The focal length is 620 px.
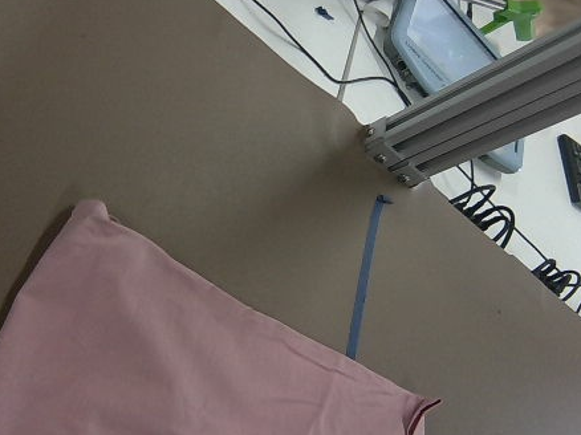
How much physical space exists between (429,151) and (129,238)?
0.923ft

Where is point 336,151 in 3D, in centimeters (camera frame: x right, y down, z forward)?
(3.9, -5.7, 53.0)

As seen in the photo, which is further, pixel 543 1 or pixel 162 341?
pixel 543 1

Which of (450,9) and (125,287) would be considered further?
(450,9)

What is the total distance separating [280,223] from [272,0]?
1.188ft

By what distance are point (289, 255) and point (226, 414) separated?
0.413 feet

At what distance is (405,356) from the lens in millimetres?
507

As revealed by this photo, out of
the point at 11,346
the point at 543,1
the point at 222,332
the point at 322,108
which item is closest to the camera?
the point at 11,346

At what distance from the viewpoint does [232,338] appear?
1.304 feet

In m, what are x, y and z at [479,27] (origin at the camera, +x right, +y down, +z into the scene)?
(0.324, -0.327, 1.055)

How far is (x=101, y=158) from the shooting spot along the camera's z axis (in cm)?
37.3

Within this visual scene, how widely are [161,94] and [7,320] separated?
0.18m

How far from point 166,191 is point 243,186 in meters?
0.07

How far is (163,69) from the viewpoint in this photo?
0.43 meters

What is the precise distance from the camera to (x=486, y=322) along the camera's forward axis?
0.60m

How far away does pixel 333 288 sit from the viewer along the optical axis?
0.47 m

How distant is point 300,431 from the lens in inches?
16.23

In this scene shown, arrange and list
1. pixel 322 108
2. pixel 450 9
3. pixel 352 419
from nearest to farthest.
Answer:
pixel 352 419, pixel 322 108, pixel 450 9

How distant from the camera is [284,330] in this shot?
42.8 centimetres

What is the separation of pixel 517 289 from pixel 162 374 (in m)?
0.44

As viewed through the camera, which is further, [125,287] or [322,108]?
[322,108]

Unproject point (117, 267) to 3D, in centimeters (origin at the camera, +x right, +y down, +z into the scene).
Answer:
(-10.0, 2.9, 35.6)

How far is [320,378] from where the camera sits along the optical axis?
17.25 inches
